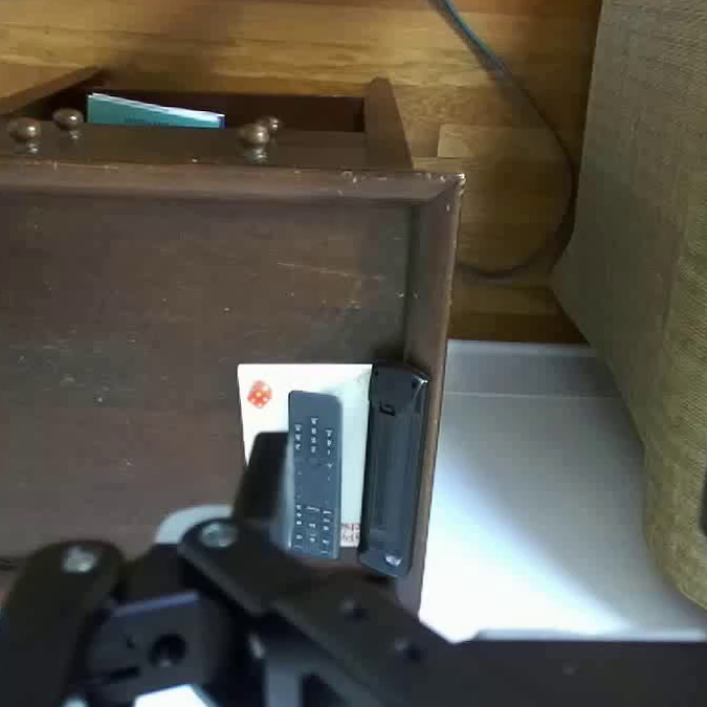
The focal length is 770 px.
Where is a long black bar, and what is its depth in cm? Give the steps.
Location: (396, 464)
Edge pixels: (364, 469), (420, 472)
Size in pixels = sqrt((420 - 364)**2 + (472 - 469)**2) = 56 px
Real size ~ 4.7 cm
Distance from the camera = focal length * real size / size in pixels = 770 * 4.7 / 56 = 64.6 cm
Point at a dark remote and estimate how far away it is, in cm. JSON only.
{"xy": [313, 474], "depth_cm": 64.7}
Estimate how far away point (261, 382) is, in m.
0.638
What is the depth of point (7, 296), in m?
0.610
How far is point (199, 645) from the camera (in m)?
0.116
